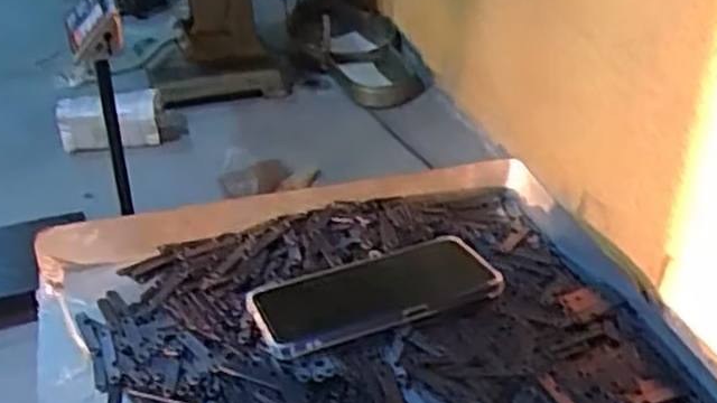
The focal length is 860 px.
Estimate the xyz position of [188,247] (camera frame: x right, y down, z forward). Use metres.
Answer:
(-0.134, 0.037, 0.676)

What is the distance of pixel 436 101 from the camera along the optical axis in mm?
2793

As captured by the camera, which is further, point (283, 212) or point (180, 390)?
point (283, 212)

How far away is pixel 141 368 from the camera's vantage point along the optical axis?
56.2cm

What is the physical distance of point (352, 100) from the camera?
109.34 inches

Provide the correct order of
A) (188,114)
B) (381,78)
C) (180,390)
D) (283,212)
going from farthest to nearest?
(381,78)
(188,114)
(283,212)
(180,390)

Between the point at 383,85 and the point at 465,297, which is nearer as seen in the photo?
the point at 465,297

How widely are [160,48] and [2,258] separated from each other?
110.6 cm

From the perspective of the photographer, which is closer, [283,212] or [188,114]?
[283,212]

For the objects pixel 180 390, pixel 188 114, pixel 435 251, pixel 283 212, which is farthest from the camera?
pixel 188 114

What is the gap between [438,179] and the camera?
727 millimetres

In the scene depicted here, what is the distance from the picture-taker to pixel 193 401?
0.535m

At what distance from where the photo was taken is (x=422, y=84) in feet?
9.261

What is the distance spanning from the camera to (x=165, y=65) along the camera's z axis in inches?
110.34

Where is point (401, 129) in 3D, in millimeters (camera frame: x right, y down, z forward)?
(140, -234, 2801)

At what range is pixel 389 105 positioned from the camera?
279.4 cm

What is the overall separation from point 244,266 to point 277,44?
86.13 inches

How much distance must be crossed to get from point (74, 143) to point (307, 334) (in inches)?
82.67

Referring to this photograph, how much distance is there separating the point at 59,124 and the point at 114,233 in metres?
1.988

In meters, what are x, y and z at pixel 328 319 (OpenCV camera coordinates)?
(-0.020, 0.078, 0.568)

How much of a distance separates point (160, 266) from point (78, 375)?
12.1 cm

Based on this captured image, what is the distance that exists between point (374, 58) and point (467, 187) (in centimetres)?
222.6

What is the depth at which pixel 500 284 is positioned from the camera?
58.8 cm
